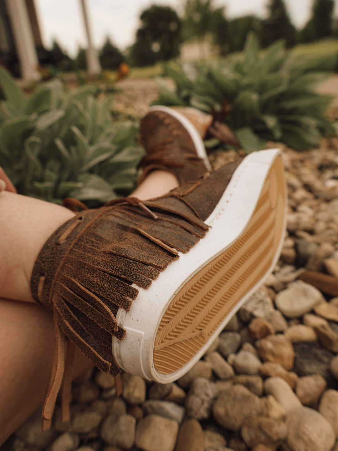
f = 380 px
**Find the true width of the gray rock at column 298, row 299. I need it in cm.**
Around 3.8 cm, I'd say.

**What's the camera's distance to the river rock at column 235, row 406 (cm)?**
The camera is 33.2 cm from the river rock at column 235, row 406.

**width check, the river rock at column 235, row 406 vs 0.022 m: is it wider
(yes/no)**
yes

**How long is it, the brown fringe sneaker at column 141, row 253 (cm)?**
Estimated 26.3 cm.

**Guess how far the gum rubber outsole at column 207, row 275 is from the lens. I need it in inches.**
I'd say 12.1 in.

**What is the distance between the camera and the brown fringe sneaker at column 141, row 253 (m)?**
It's about 0.299 m away.

